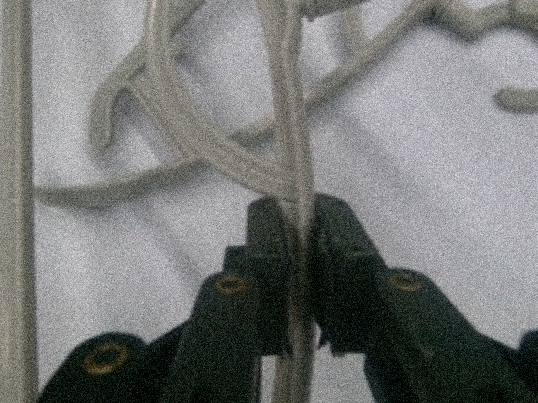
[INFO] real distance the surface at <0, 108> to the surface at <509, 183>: 246 mm.
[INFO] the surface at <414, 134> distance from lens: 186 mm.
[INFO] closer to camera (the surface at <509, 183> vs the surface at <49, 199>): The surface at <49, 199>.
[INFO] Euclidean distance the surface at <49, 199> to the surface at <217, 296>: 117 mm.
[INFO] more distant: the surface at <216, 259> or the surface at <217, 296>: The surface at <216, 259>.
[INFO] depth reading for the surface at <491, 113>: 192 mm.
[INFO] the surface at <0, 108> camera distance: 166 mm.
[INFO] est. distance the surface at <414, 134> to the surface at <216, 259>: 116 mm.
